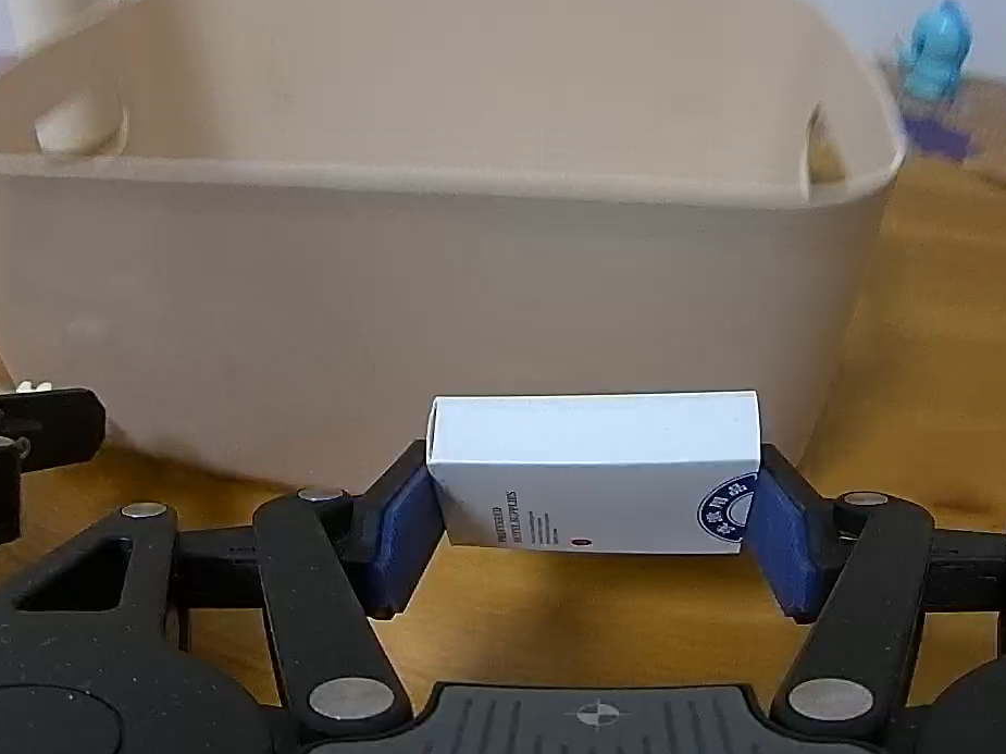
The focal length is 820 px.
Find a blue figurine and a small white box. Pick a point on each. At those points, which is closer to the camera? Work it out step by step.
Blue figurine: pixel (933, 53), depth ~ 53.0 cm
Small white box: pixel (595, 469), depth ~ 12.1 cm
Comparison: 12.1 < 53.0
Answer: small white box
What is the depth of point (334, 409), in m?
0.19
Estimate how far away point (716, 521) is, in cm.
12.5
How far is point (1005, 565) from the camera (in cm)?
8.3
